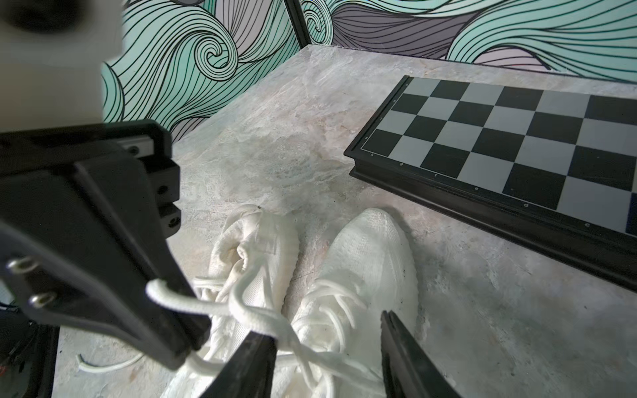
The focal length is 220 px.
For the surface at column 94, row 247 versus the surface at column 428, row 125, closer to the camera is the surface at column 94, row 247.
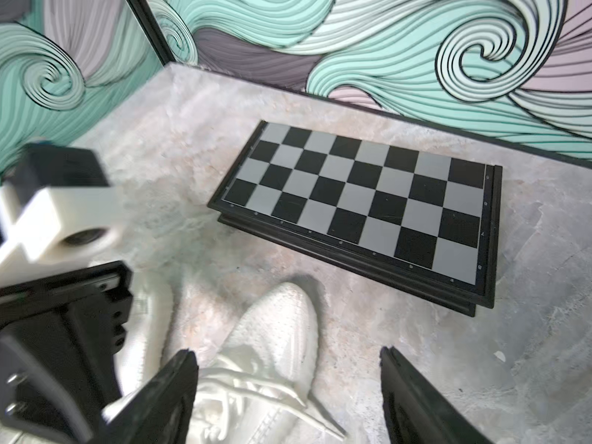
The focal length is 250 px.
For the surface at column 52, row 298 versus the surface at column 475, row 379, closer to the camera is the surface at column 52, row 298.
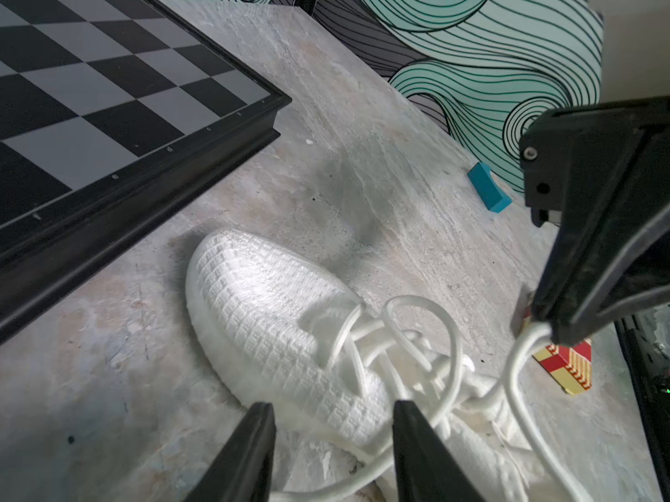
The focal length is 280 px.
For the surface at column 470, row 77 versus the surface at column 445, row 234, closer to the camera is the surface at column 445, row 234.
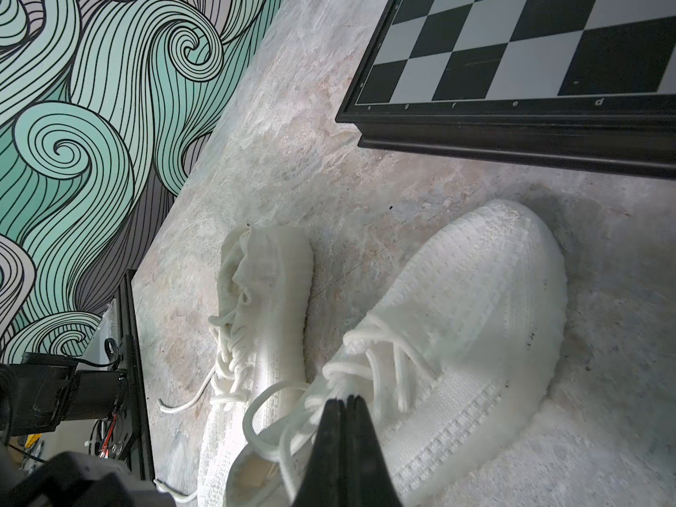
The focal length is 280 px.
For the surface at column 515, row 247 versus the surface at column 12, row 94, closer to the camera is the surface at column 515, row 247.
